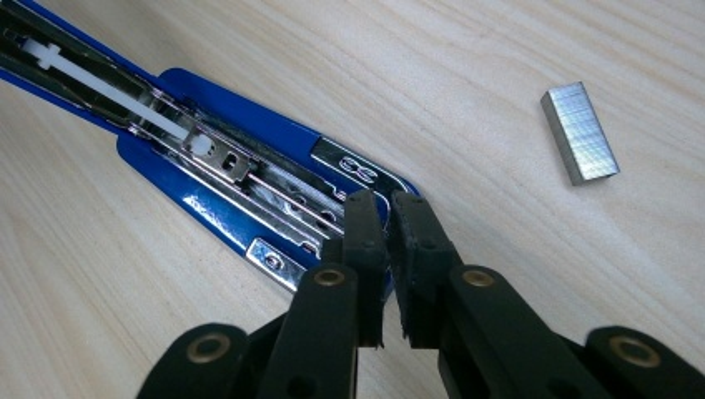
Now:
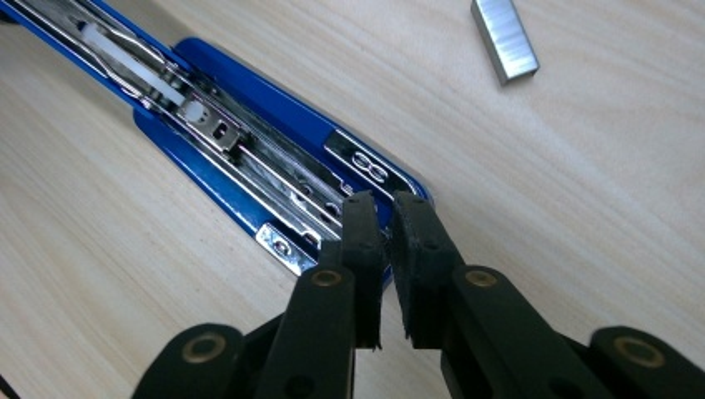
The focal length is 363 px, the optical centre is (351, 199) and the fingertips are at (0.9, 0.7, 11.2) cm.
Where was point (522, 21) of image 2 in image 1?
[600, 121]
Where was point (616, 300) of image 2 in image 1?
out of view
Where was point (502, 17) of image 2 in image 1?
[579, 115]
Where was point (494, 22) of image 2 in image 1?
[570, 119]
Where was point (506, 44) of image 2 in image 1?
[582, 143]
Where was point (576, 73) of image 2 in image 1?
[656, 180]
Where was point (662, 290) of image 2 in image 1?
out of view
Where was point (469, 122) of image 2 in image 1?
[536, 220]
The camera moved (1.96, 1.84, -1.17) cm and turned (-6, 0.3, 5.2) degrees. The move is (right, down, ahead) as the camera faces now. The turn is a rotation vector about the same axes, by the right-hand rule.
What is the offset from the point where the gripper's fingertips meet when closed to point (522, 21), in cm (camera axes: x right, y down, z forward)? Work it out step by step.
Same point in image 1: (600, 121)
Lens distortion: small
Corrected for the turn = (600, 121) rotated by (6, -0.3, -5.2) degrees = (595, 57)
Parallax in x = 595 − 522 = 73 px
Pixels from centre = 595 − 351 = 244 px
Depth = (focal length × move right − pixels from centre × move ahead) / parallax = (363 × 1.96 − 244 × (-1.17)) / 73 = (711.48 − (-285.48)) / 73 = 996.96 / 73 = 13.7 cm
Right of the camera = (x − centre x) × depth / focal length = (522 − 351) × 13.7 / 363 = 6.5 cm
Down from the camera = (y − centre y) × depth / focal length = (21 − 199) × 13.7 / 363 = -6.7 cm
From the fingertips = (right, down, depth) − fingertips = (6.5, -6.7, 13.7) − (0.9, 0.7, 11.2) = (5.6, -7.4, 2.5) cm
Would the fingertips close on that exact spot? no
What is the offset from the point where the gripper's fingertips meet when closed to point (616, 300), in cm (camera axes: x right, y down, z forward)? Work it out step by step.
Same point in image 1: out of view, so can't triangulate
Estimated depth ≈ 12.9 cm
Right of the camera = (x − centre x) × depth / focal length = (616 − 351) × 12.9 / 363 = 9.4 cm
Down from the camera = (y − centre y) × depth / focal length = (300 − 199) × 12.9 / 363 = 3.6 cm
From the fingertips = (right, down, depth) − fingertips = (9.4, 3.6, 12.9) − (0.9, 0.7, 11.2) = (8.5, 2.9, 1.7) cm
Would the fingertips close on that exact spot? no
